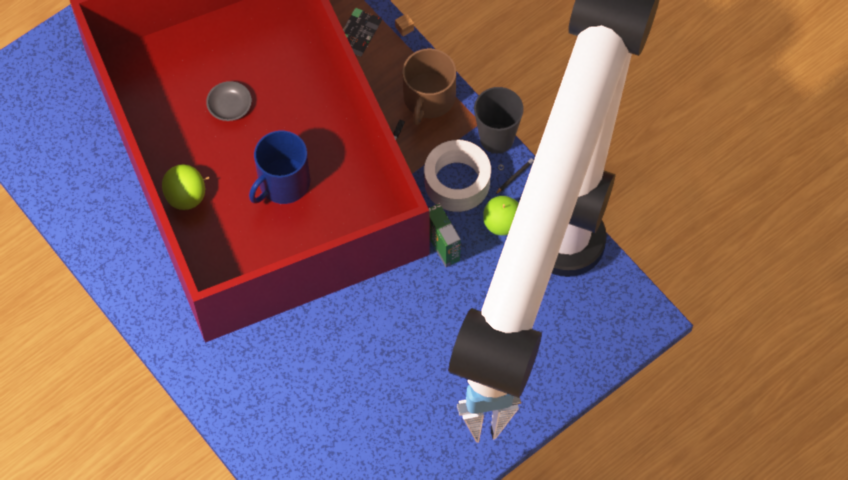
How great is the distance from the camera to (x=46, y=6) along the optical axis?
14.826 feet

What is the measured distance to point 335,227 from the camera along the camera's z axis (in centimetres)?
331.8

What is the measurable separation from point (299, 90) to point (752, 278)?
1.26 meters

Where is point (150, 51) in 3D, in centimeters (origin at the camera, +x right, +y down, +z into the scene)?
(-48.0, -33.1, 346.5)

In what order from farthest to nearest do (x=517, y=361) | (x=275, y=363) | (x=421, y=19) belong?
(x=421, y=19), (x=275, y=363), (x=517, y=361)

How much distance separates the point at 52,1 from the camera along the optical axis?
4.52 metres

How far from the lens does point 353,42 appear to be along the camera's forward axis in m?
3.47

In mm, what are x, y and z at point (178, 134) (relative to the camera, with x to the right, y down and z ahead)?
(-422, -181, 3395)

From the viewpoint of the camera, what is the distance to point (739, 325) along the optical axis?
4.17 meters

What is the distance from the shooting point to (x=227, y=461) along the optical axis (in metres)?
3.15

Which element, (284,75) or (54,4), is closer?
(284,75)

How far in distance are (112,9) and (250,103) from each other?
28.3 cm

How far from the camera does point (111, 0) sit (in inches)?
131.64

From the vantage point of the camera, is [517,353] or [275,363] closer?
[517,353]

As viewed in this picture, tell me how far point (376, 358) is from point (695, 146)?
1.38 meters

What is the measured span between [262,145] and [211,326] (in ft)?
1.06

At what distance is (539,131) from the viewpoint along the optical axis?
4.37m

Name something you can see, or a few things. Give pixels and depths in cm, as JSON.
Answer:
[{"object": "cup", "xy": [498, 118], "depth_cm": 338.3}, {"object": "mug", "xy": [429, 84], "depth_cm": 343.2}]
